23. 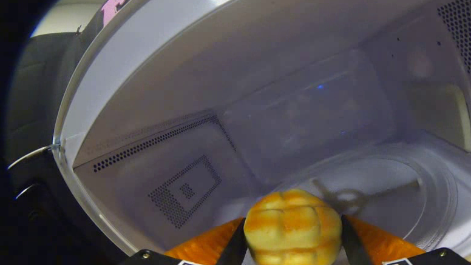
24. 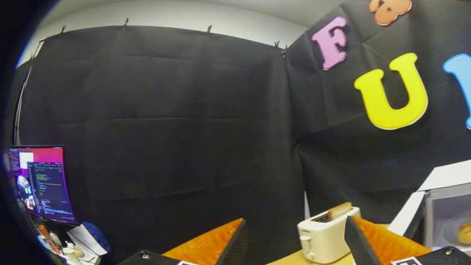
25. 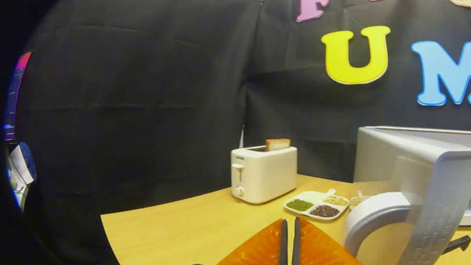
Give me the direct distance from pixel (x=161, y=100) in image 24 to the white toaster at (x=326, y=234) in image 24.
89.5 centimeters

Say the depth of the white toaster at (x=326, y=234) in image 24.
41.8 centimeters

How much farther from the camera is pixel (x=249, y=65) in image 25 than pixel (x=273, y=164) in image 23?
72.8 centimeters

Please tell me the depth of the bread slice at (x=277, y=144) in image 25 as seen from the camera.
57.7 centimeters

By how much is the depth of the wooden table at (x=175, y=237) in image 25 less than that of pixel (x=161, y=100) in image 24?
53.7 centimeters

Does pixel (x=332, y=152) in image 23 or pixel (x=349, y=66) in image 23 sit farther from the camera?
Pixel (x=332, y=152) in image 23

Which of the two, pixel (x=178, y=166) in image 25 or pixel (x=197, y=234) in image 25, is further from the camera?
Pixel (x=178, y=166) in image 25

